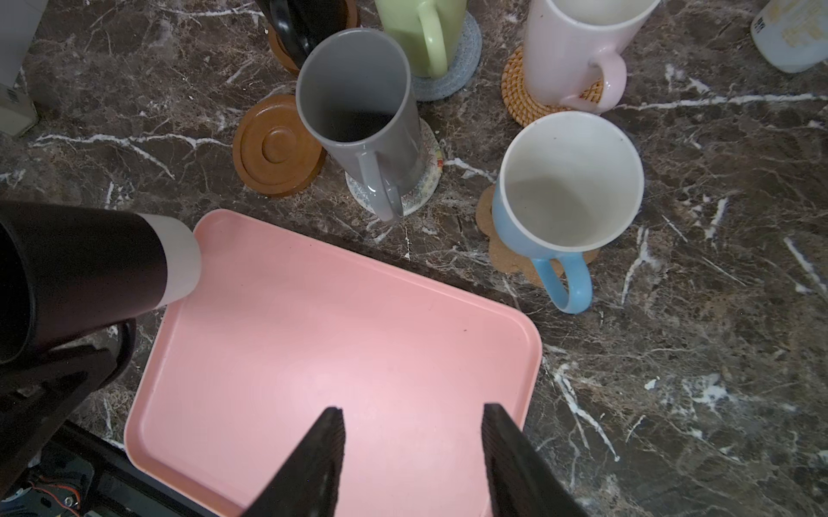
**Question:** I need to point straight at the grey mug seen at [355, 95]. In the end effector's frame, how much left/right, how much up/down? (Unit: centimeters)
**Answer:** left by 5.3 cm / up by 9.2 cm

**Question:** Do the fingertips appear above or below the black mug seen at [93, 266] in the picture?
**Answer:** below

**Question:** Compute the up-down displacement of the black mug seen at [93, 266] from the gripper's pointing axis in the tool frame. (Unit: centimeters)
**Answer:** up by 0.4 cm

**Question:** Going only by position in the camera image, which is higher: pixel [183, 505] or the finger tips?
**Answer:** the finger tips

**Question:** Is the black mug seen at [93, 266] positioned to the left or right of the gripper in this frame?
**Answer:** left

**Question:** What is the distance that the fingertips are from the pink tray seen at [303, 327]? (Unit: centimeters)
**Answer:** 23.9 cm

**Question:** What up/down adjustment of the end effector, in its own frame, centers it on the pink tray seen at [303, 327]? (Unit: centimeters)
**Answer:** down by 10.9 cm

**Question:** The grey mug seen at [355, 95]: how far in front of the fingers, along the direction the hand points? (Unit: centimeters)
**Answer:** 22.3 cm

